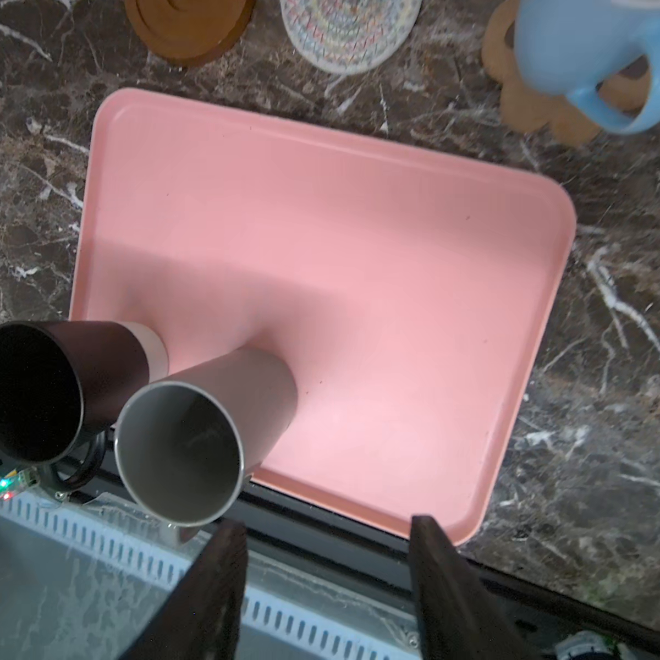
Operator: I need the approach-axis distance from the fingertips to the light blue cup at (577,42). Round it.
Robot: about 16 centimeters
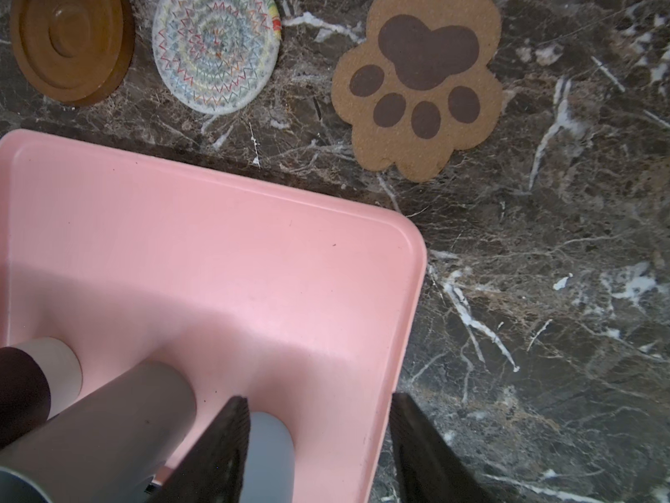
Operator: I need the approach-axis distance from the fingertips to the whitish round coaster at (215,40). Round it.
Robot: about 20 centimeters
